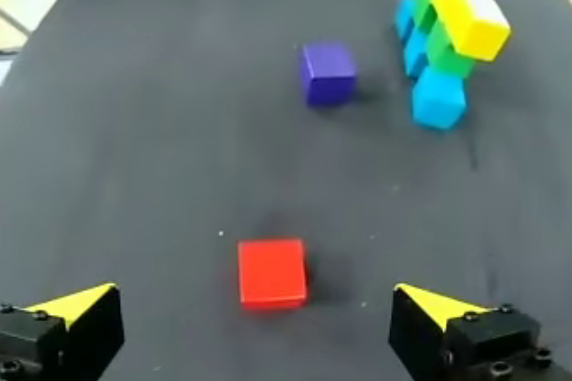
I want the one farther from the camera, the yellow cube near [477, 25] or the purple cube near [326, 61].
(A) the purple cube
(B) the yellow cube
(A)

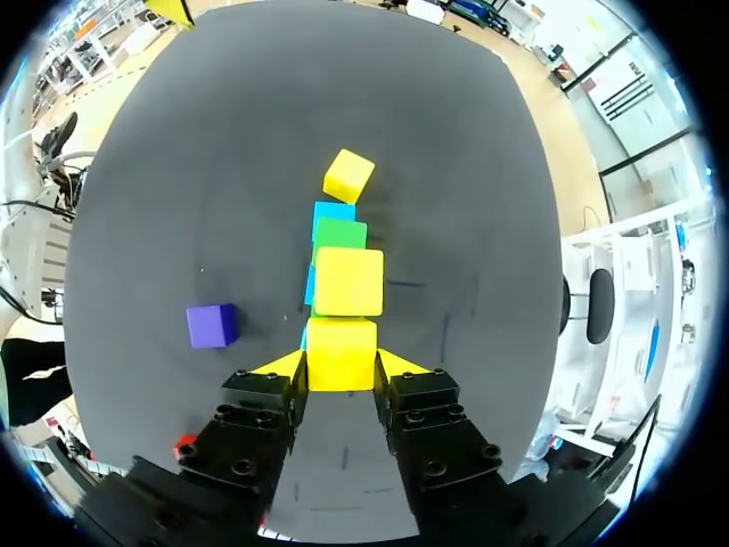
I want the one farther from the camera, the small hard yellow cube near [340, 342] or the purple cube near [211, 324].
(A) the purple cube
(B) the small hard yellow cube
(A)

